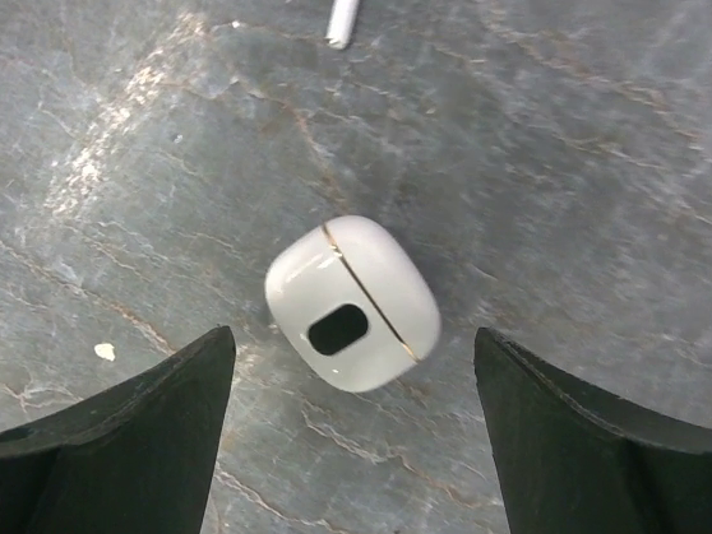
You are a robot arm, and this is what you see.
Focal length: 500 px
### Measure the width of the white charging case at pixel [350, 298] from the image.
I'd estimate 4.3 centimeters.

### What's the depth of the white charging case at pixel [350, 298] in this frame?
It's about 14.5 centimeters away.

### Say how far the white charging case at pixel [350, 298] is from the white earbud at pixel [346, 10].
Approximately 8.3 centimeters.

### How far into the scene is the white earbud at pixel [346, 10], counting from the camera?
14.2 centimeters or so.

